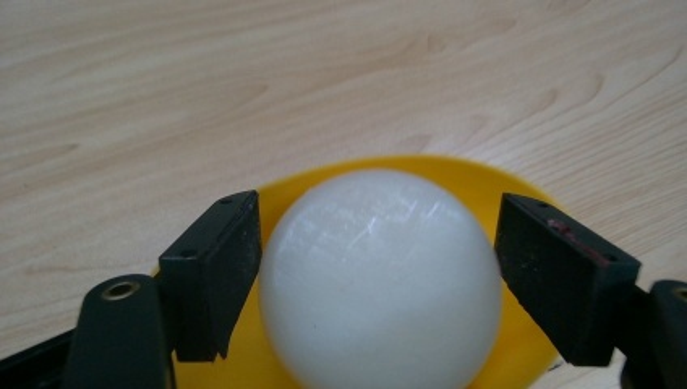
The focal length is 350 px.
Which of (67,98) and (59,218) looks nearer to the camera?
(59,218)

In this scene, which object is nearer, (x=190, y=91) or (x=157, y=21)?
(x=190, y=91)

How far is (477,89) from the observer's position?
199mm

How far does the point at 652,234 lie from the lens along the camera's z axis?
16.5 centimetres

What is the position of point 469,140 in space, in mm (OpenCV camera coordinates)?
(66, -29, 184)

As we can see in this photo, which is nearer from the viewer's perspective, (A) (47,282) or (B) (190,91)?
(A) (47,282)

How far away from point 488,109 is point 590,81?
0.07 meters

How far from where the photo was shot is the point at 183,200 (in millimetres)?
163

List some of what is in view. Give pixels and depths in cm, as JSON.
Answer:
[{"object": "bowl", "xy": [477, 175], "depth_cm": 10.0}]

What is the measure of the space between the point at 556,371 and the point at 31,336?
8.13 inches

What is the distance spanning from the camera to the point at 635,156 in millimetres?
184

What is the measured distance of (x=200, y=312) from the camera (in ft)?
0.21

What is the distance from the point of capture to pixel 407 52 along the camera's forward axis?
0.685 feet

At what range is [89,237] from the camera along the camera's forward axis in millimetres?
154

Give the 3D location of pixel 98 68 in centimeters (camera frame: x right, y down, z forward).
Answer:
(-13.7, -7.0, 19.4)

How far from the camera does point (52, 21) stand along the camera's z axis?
208 mm

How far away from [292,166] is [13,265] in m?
0.12

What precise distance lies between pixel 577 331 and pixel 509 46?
0.644ft
